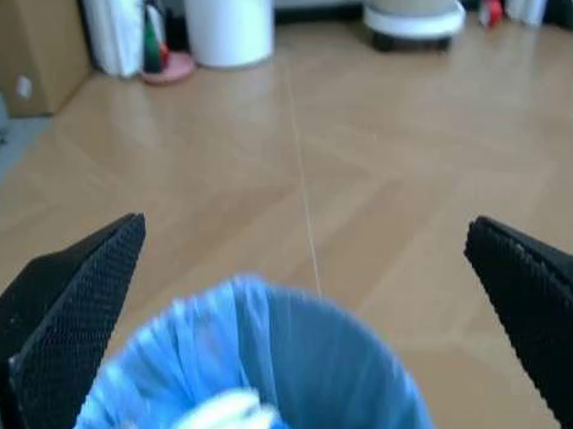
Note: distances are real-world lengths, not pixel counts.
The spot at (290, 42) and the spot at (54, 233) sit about 124.5cm from each other.
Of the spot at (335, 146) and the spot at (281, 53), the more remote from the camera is the spot at (281, 53).
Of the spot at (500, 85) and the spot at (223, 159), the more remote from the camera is the spot at (500, 85).
